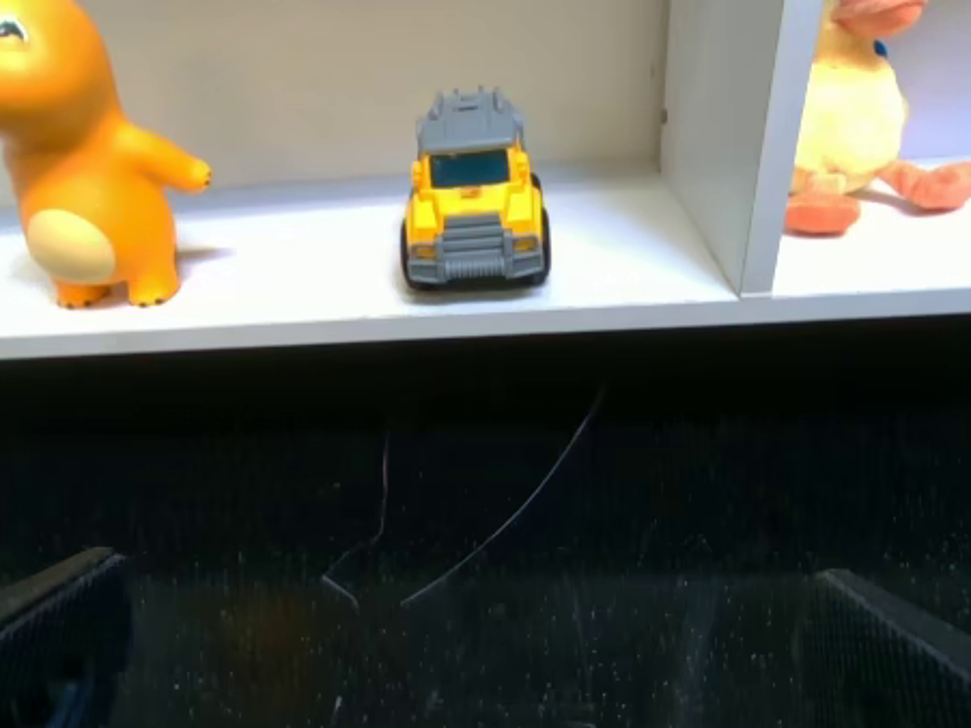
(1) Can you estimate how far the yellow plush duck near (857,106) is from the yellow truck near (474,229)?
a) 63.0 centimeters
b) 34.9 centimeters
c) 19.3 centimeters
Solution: c) 19.3 centimeters
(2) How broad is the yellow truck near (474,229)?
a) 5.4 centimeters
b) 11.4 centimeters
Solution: a) 5.4 centimeters
